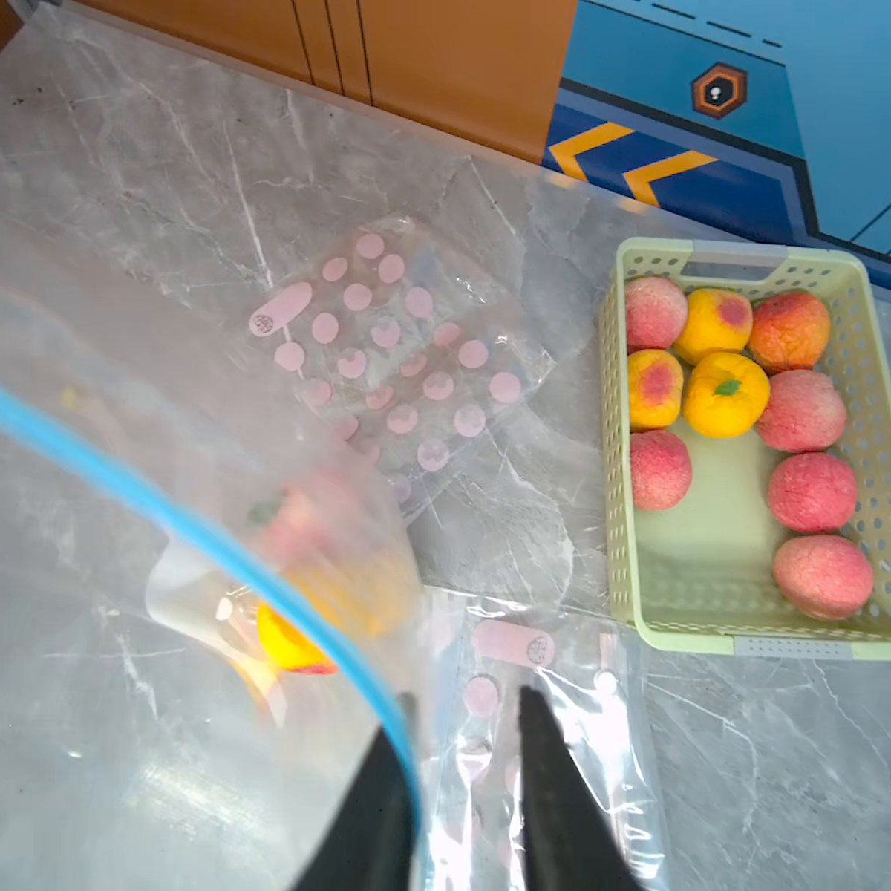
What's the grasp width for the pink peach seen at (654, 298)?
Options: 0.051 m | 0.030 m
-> 0.051 m
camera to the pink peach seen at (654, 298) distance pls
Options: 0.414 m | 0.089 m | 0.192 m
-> 0.414 m
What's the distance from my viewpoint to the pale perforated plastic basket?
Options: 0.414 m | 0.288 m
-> 0.414 m
